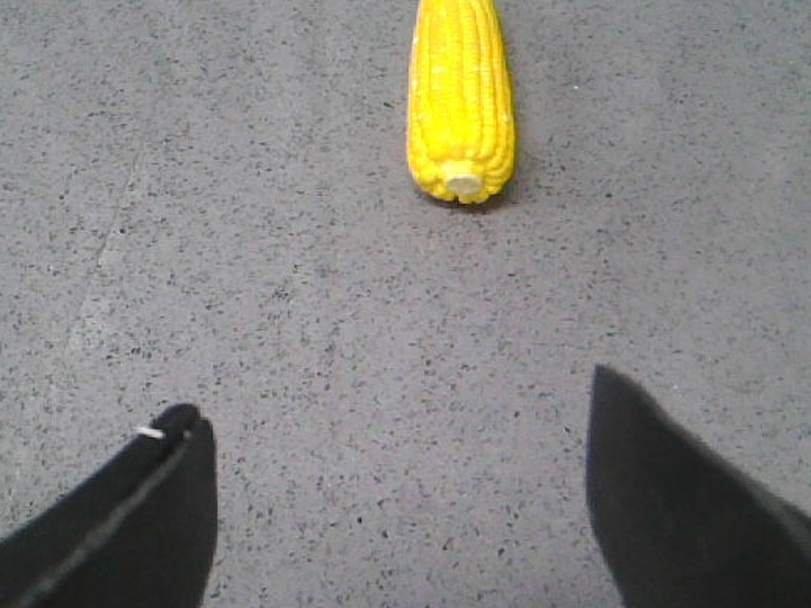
**Question:** Robot self-check: advance 580 mm in gripper direction; still short of the corn? Answer in JSON.
**Answer:** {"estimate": false}

**Question:** Test item: indicate whether the corn is located left or right of the gripper. Answer in JSON.
**Answer:** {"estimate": "right"}

